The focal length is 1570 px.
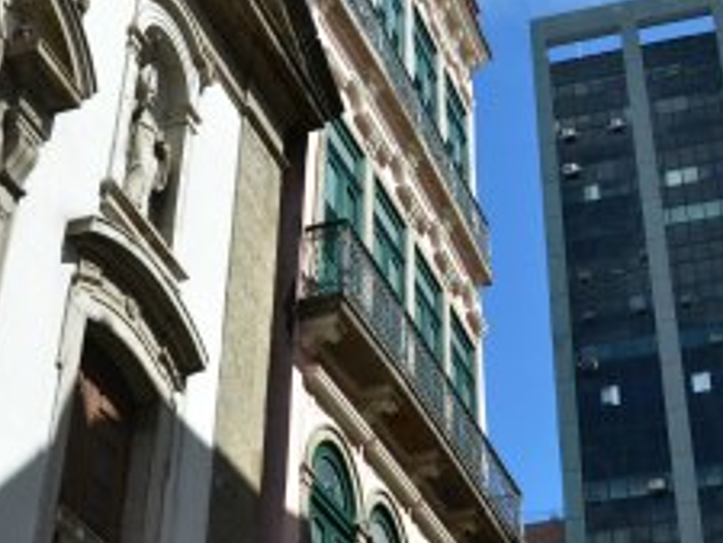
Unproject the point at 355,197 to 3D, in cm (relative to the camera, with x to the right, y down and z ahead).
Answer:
(-8, -85, 1794)

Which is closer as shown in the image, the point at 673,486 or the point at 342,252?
the point at 342,252

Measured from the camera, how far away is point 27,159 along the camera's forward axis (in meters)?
10.8

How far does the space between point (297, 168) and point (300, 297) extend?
6.08ft

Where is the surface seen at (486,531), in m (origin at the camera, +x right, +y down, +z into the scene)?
(1.48, 3.08, 18.75)

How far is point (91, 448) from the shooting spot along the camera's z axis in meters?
11.5

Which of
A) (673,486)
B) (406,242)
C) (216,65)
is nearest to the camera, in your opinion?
(216,65)

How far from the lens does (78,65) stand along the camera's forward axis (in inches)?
450

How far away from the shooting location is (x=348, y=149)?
18.1 meters

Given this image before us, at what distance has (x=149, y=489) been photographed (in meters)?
11.8

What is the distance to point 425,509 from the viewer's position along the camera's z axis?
17.6m

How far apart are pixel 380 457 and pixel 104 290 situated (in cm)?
550

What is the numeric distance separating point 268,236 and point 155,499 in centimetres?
408

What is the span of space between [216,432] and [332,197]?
4.72 m

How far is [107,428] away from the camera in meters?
11.8

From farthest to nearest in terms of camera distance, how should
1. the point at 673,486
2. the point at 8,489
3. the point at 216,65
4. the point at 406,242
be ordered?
the point at 673,486 → the point at 406,242 → the point at 216,65 → the point at 8,489

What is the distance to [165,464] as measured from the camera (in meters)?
12.1

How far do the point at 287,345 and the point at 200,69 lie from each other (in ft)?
8.93

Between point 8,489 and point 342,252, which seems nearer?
point 8,489

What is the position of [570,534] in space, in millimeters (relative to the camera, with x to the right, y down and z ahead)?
(10640, 13424, 80750)

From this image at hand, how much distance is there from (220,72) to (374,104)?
4.56 meters

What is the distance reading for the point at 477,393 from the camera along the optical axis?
70.9 feet

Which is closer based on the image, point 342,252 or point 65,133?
point 65,133
